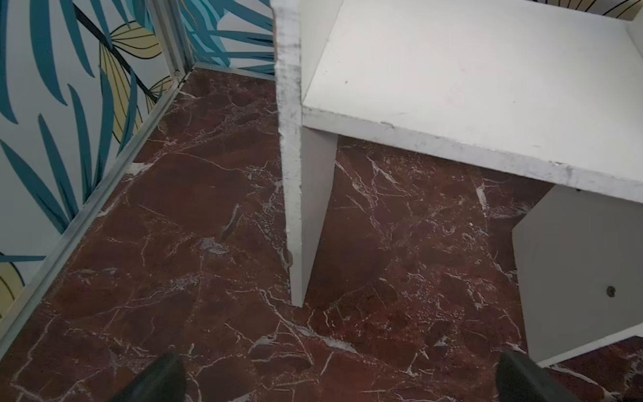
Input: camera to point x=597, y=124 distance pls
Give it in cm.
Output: roughly 14.7cm
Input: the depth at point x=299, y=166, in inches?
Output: roughly 6.5in
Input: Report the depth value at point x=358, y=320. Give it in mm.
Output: roughly 341mm
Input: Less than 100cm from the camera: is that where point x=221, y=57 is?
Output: yes
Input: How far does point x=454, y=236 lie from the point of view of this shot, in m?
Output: roughly 0.398m
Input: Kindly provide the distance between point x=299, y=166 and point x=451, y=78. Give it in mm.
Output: roughly 88mm
